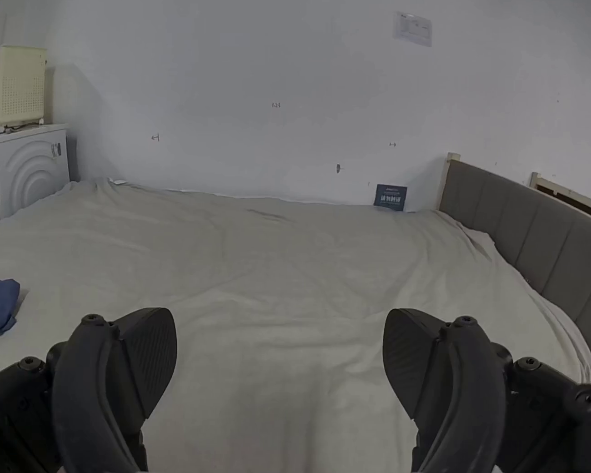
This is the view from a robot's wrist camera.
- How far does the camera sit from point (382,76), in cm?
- Approximately 105.9 centimetres.
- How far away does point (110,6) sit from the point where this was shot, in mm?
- Approximately 797 millimetres.
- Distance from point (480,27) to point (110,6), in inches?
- Approximately 86.6 inches.
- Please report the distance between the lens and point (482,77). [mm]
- Approximately 1029 millimetres.
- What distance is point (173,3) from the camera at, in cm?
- Approximately 85.0 centimetres.
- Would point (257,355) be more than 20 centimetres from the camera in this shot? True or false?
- True.
